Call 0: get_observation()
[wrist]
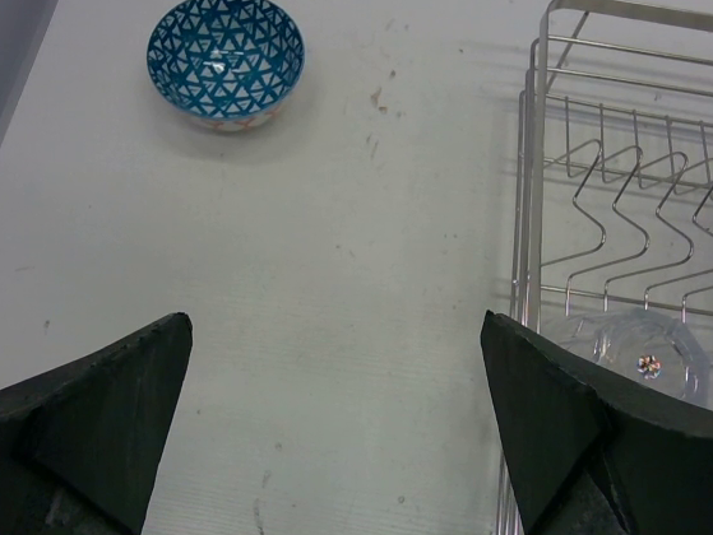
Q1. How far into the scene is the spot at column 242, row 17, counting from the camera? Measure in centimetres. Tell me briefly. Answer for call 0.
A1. It's about 40.0 cm away.

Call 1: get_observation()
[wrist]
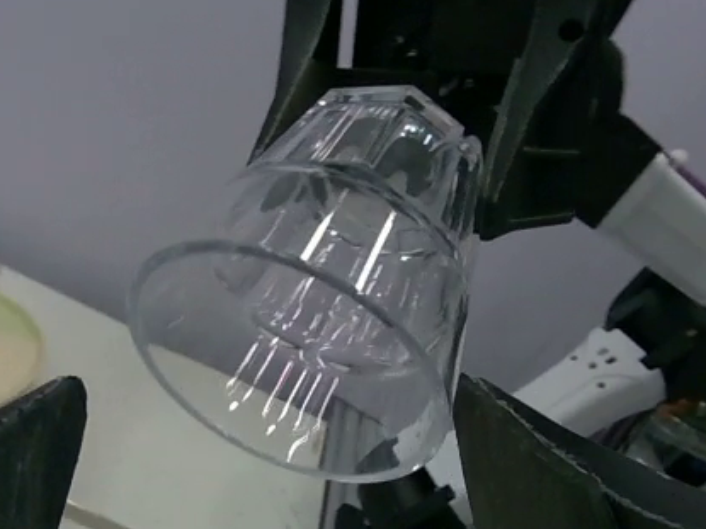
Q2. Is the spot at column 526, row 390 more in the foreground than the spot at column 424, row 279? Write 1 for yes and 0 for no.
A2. 0

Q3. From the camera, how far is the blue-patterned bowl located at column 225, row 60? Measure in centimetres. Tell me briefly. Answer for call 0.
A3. Roughly 41.7 cm from the viewpoint.

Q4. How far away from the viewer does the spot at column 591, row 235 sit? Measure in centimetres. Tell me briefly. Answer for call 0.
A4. I'd estimate 40.4 cm.

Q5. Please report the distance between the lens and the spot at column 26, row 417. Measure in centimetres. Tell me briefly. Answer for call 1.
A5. The depth is 11.2 cm.

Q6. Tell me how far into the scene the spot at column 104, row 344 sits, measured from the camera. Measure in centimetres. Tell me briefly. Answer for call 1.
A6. The spot at column 104, row 344 sits about 73.6 cm away.

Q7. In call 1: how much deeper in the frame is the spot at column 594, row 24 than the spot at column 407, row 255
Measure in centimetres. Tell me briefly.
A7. About 8.2 cm further away.

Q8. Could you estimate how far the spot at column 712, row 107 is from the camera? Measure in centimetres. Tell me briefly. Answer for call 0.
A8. I'd say 44.9 cm.

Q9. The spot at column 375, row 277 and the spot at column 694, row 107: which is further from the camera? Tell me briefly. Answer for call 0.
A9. My answer is the spot at column 694, row 107.

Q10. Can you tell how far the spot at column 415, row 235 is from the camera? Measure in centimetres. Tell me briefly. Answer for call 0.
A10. Maybe 39.8 cm.

